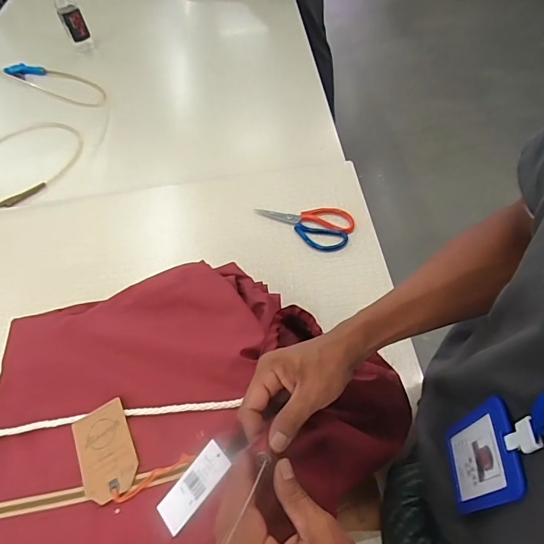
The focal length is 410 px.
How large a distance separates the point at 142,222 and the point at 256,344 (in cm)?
48.6

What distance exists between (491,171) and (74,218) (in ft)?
6.55

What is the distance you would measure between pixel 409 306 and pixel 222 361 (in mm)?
209

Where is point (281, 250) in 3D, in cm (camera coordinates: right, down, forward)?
(1.8, -4.0, 76.2)

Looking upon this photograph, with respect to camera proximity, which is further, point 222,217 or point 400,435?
point 222,217

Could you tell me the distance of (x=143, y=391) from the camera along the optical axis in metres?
0.47

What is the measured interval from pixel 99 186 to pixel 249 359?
67.1cm

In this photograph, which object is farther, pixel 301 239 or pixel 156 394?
pixel 301 239

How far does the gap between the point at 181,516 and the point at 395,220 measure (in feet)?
5.96

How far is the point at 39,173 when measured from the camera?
3.559ft

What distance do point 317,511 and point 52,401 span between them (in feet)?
1.12

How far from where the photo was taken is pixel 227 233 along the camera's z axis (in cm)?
80.8

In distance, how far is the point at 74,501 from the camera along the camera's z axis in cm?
42.2

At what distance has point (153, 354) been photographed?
48.2 centimetres

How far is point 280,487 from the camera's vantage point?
328mm

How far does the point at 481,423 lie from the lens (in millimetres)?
329

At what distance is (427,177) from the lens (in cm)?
207.5

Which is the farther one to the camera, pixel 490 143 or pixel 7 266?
pixel 490 143

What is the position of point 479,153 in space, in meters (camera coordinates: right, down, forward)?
(1.095, -0.625, 2.111)

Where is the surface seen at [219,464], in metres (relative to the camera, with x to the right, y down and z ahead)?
(-0.049, 0.180, 0.384)

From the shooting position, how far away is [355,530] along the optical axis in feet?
1.57

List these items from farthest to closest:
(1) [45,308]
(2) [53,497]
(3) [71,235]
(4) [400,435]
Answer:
1. (3) [71,235]
2. (1) [45,308]
3. (4) [400,435]
4. (2) [53,497]

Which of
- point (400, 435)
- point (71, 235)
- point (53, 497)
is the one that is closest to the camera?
point (53, 497)
